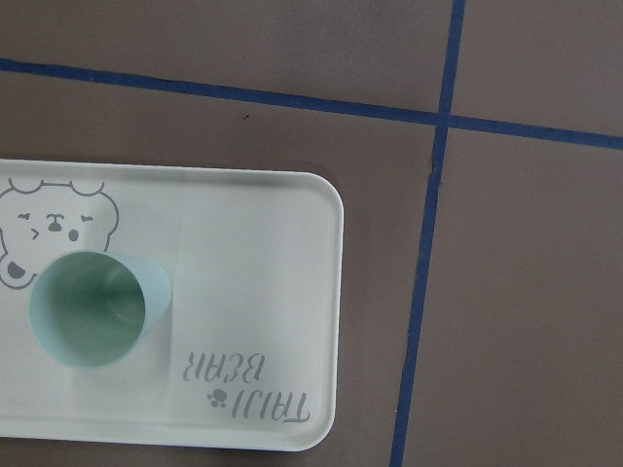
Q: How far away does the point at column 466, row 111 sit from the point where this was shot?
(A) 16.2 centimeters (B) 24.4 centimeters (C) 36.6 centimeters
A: (C) 36.6 centimeters
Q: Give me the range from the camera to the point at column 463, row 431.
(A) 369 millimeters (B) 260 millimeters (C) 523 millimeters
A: (A) 369 millimeters
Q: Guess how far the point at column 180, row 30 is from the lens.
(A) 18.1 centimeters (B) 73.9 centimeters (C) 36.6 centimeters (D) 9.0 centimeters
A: (C) 36.6 centimeters
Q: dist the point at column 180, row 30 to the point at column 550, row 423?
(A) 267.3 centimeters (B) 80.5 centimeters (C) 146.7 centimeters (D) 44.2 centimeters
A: (D) 44.2 centimeters
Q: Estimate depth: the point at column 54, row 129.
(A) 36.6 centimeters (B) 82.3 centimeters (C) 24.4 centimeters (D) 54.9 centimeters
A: (A) 36.6 centimeters
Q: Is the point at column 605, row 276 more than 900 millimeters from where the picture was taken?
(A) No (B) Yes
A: (A) No
